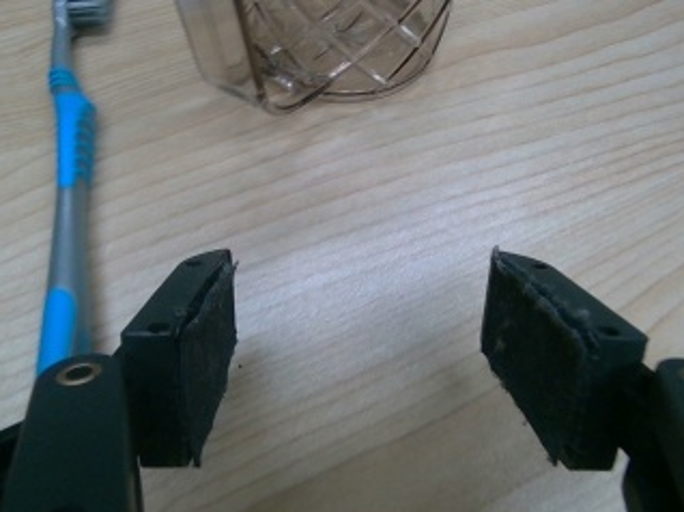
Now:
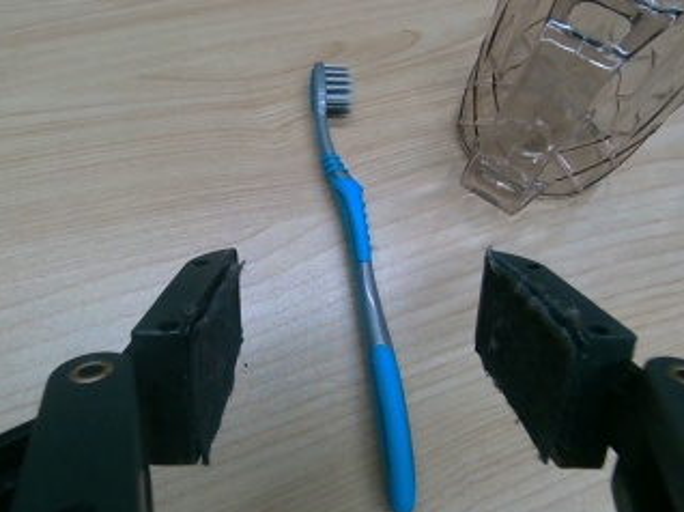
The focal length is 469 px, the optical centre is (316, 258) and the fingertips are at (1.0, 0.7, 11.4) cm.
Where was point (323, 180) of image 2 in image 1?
[53, 103]
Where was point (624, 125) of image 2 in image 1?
out of view
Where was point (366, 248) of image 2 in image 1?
[73, 175]
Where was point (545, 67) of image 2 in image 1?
out of view
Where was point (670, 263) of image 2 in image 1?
[501, 162]
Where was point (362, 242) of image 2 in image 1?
[67, 167]
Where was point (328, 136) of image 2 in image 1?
[68, 50]
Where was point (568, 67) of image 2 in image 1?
out of view
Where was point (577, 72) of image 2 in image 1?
out of view
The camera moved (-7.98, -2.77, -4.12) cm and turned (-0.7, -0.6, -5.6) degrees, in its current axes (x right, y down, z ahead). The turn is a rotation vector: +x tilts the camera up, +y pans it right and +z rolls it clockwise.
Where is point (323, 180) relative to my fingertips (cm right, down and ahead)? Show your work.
In image 1: (53, 103)
Lens distortion: small
Without the rotation = (53, 103) rotated by (0.7, 0.6, 5.6) degrees = (75, 73)
Disparity in x = 75 - 323 = -248 px
Pixels from centre = 75 - 316 = -241 px
Depth = (focal length × move right - pixels from centre × move ahead) / disparity = (469 × (-7.98) - (-241) × (-4.12)) / (-248) = (-3742.62 - 992.92) / (-248) = -4735.54 / (-248) = 19.1 cm
Right of the camera = (x - centre x) × depth / focal length = (323 - 316) × 19.1 / 469 = 0.3 cm
Down from the camera = (y - centre y) × depth / focal length = (180 - 258) × 19.1 / 469 = -3.2 cm
Offset = (right, down, depth) - fingertips = (0.3, -3.2, 19.1) - (1.0, 0.7, 11.4) = (-0.7, -3.9, 7.7) cm
Between the fingers? no
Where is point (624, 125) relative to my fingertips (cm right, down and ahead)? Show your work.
In image 1: out of view, so can't triangulate
Depth by eye ≈ 16.0 cm
Right of the camera = (x - centre x) × depth / focal length = (624 - 316) × 16.0 / 469 = 10.5 cm
Down from the camera = (y - centre y) × depth / focal length = (125 - 258) × 16.0 / 469 = -4.5 cm
Offset = (right, down, depth) - fingertips = (10.5, -4.5, 16.0) - (1.0, 0.7, 11.4) = (9.5, -5.2, 4.6) cm
Between the fingers? no
